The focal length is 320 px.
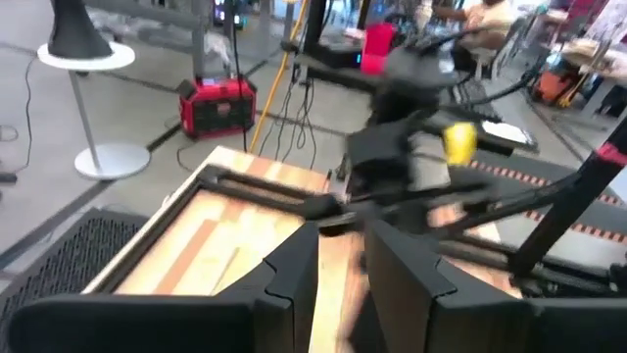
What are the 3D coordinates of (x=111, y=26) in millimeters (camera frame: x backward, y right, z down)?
(-2579, -1684, -1254)

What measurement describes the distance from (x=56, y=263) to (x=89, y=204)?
1.098 metres

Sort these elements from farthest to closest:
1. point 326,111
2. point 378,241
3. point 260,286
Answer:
point 326,111 > point 378,241 > point 260,286

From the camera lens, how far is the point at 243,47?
3.570m

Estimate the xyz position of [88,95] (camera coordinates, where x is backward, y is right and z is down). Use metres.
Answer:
(-2.591, -1.876, -0.694)

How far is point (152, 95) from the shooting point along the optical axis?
109.92 inches

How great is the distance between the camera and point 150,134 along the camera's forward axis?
2.293m

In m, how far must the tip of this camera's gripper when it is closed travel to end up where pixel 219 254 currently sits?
0.546

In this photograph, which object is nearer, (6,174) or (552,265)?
(552,265)

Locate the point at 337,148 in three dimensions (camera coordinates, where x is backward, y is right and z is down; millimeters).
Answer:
(-2584, 173, -253)

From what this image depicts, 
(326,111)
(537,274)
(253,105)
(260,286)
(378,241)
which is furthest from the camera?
(326,111)

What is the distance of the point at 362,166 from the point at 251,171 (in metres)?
0.544

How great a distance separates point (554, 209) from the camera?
1.946 feet

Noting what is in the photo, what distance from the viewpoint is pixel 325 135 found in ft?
8.938

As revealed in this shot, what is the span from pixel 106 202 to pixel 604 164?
2014mm

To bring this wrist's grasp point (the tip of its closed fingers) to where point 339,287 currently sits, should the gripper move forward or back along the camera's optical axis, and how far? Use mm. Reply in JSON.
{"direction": "forward", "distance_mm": 492}

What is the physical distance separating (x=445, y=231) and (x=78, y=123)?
2.602 metres

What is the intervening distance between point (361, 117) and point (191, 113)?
65.47 inches

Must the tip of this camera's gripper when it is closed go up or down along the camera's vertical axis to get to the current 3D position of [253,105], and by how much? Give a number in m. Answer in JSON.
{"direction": "up", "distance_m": 0.571}

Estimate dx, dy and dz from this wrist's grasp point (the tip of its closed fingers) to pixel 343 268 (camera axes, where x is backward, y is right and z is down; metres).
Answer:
(-0.529, 0.045, 0.158)

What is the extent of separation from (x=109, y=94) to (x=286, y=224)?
107.09 inches

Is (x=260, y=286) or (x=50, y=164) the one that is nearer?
(x=260, y=286)

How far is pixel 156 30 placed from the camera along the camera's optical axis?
2.580 m

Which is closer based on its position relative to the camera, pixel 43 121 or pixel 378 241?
pixel 378 241

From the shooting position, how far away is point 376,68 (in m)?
0.962

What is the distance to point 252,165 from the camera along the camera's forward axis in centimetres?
83.3

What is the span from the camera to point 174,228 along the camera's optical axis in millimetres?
629
